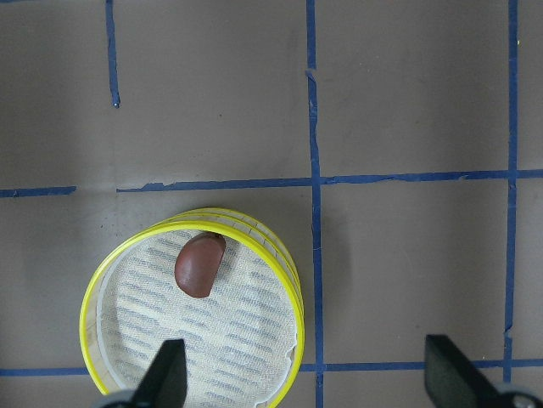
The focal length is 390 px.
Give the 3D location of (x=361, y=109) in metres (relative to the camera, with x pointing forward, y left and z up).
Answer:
(0.474, -0.106, 0.114)

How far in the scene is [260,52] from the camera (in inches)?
18.58

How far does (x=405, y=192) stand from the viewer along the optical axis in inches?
18.95

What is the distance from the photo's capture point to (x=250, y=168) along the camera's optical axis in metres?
0.485

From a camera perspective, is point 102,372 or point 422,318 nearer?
point 102,372

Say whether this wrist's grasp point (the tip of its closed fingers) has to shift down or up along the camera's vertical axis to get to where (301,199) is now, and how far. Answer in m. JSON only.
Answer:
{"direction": "up", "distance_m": 0.063}

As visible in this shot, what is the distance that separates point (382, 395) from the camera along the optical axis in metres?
0.507

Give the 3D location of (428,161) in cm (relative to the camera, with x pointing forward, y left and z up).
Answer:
(47.7, -18.8, 5.1)

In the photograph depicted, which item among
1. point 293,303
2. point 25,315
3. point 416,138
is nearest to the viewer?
point 293,303

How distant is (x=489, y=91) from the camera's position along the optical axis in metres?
0.466

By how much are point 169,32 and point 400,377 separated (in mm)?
516

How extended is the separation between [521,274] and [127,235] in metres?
0.493

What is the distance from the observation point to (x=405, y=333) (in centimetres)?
49.8

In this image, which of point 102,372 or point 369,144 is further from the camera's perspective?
point 369,144

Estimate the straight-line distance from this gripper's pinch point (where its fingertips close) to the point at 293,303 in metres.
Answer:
0.215

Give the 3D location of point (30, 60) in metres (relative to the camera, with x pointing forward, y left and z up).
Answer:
(0.483, 0.299, 0.176)

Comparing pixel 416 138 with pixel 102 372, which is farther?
pixel 416 138

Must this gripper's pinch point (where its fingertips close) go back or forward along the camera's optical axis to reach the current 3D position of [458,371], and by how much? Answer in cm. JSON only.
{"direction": "back", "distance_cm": 4.1}

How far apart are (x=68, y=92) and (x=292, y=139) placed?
28.2 centimetres

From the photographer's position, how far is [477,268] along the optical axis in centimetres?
48.7

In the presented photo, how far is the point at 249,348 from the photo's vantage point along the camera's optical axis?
1.366ft

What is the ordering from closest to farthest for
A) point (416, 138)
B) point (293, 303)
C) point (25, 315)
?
point (293, 303)
point (416, 138)
point (25, 315)

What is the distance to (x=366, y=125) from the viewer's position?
0.475 metres

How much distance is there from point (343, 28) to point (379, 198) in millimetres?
207

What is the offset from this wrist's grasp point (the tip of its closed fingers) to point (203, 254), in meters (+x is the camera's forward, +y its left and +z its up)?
(0.215, 0.078, 0.010)

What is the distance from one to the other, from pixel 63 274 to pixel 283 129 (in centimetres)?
33.7

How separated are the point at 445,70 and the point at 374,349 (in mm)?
352
